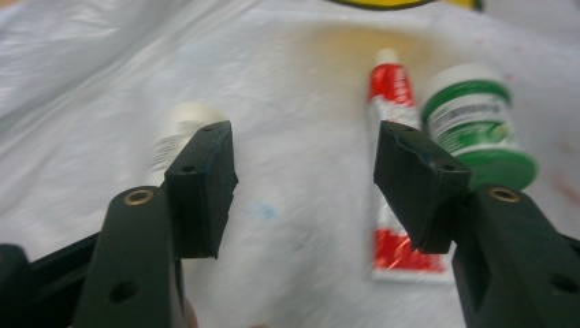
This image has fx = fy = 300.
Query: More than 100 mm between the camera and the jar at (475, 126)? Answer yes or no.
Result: Yes.
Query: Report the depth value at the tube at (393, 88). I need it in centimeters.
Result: Depth: 16.3 cm.
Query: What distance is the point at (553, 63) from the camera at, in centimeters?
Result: Looks like 20.0 cm.
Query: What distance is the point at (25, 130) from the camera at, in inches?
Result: 6.1 in.
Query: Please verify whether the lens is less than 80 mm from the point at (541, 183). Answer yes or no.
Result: No.
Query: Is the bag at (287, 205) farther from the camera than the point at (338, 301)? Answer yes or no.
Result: Yes.
